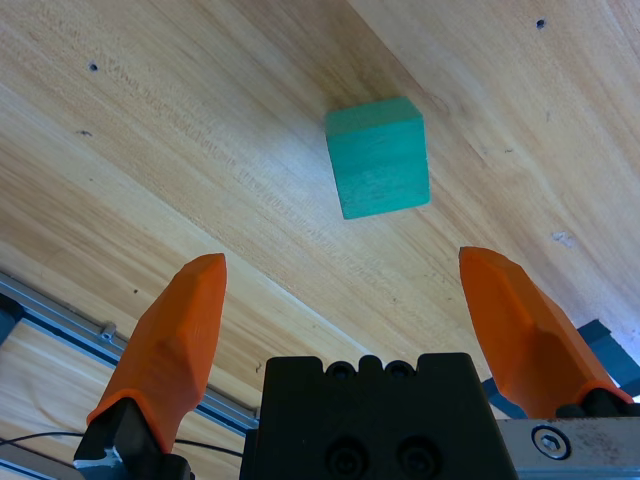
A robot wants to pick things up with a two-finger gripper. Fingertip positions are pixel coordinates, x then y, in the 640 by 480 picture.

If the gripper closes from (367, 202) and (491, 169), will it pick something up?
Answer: No

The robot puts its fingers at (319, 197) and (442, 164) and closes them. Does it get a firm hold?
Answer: Yes

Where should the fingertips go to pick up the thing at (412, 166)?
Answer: [[311, 162], [437, 135]]

